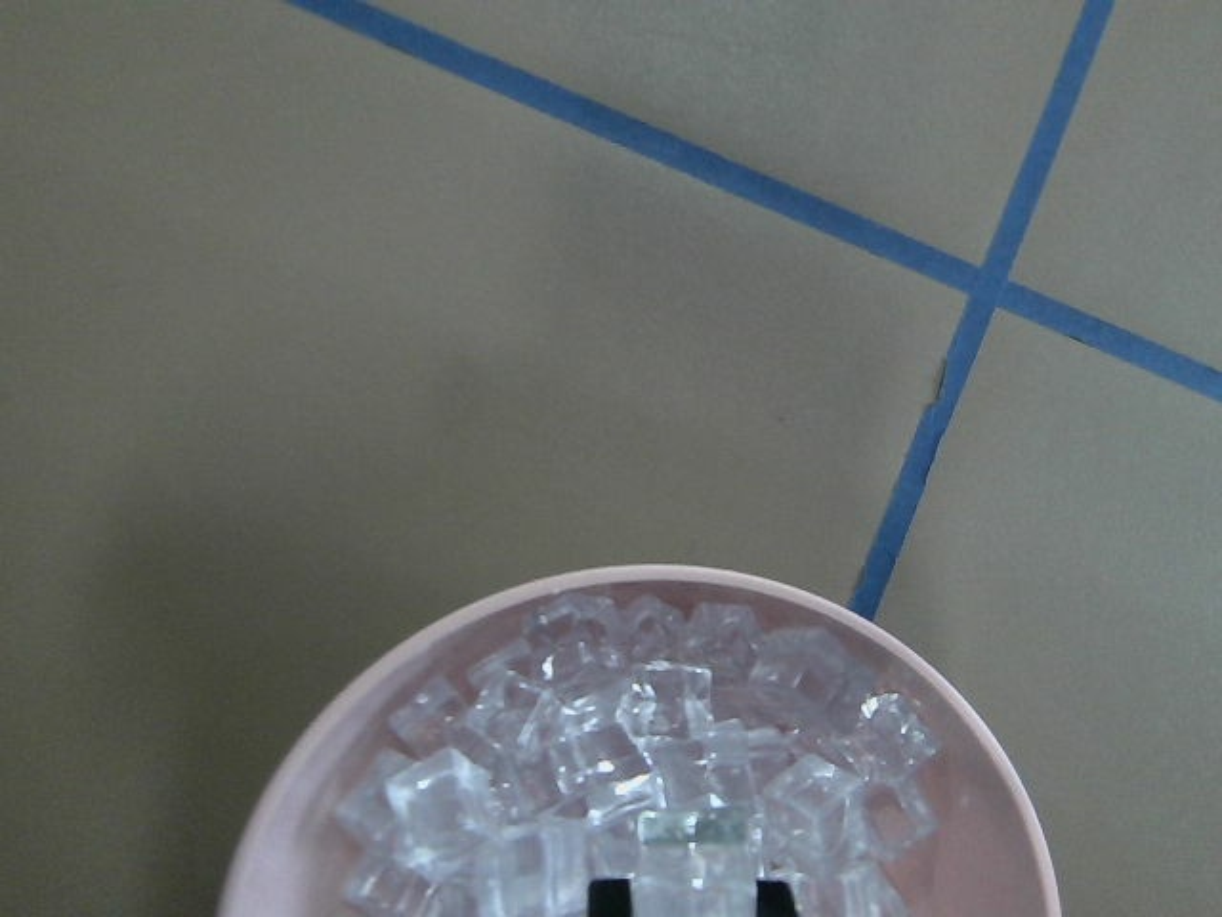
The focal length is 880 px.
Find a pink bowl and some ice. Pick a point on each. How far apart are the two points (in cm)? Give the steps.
Pink bowl: at (986, 864), depth ≈ 23.0 cm
Ice: at (669, 702), depth ≈ 24.4 cm
Difference in the image plane ≈ 9.1 cm
Depth difference = 24.4 - 23.0 = 1.4 cm
Distance = sqrt(difference in the image plane^2 + depth difference^2) = sqrt(9.1^2 + 1.4^2) = 9.2 cm
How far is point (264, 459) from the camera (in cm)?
28.9
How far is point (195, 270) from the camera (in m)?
0.28
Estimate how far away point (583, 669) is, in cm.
24.6
